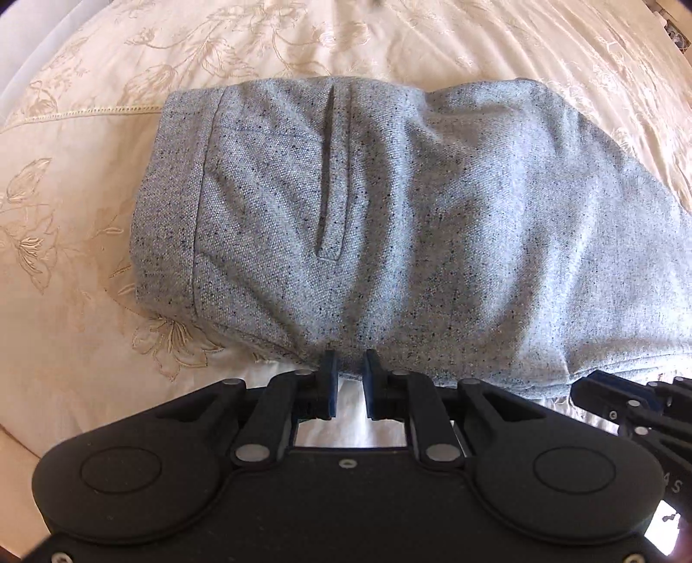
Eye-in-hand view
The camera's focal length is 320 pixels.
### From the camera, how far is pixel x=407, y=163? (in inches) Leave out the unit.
6.2

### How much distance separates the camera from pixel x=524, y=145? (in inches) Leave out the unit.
7.5

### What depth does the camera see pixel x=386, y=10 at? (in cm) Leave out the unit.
22.3

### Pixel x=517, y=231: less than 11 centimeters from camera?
no

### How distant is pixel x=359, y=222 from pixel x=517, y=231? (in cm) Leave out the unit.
10.1

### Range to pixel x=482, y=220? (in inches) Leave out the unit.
6.3

